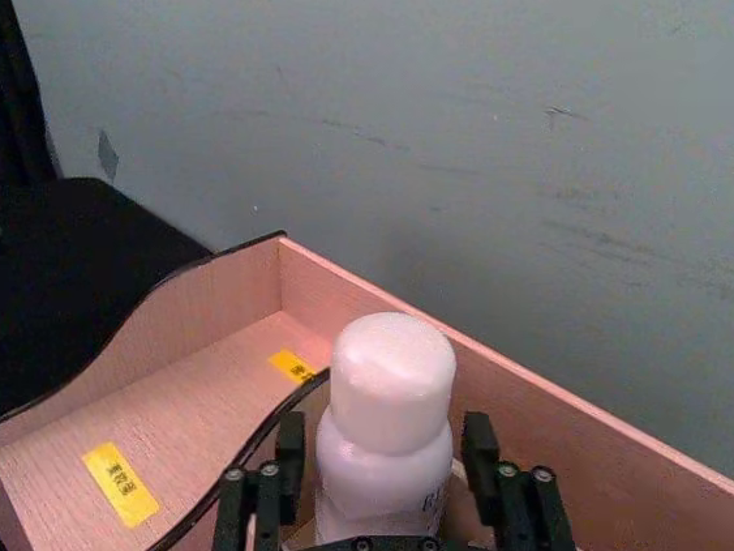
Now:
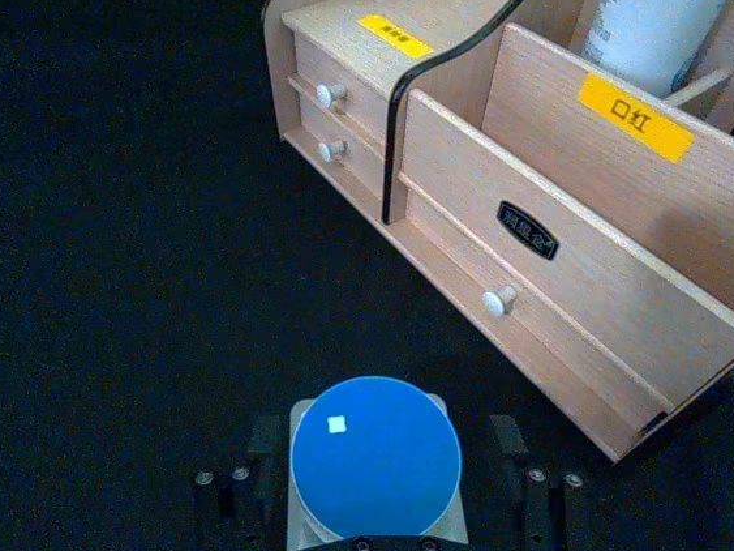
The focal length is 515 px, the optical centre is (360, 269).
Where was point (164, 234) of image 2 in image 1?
out of view
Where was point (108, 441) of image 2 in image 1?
out of view
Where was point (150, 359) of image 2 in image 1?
out of view
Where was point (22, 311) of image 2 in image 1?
out of view
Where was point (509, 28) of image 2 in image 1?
hidden
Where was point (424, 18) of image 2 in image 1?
[167, 442]
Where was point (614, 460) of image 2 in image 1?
out of view
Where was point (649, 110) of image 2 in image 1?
out of view
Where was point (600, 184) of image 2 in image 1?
out of view
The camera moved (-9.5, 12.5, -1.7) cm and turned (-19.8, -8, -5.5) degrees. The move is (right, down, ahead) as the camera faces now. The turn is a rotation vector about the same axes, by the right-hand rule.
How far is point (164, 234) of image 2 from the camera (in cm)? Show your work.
Same point in image 1: out of view, so can't triangulate
Estimated depth ~ 29.6 cm
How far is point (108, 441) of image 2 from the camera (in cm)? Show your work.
Same point in image 1: out of view, so can't triangulate
Estimated depth ~ 22.1 cm
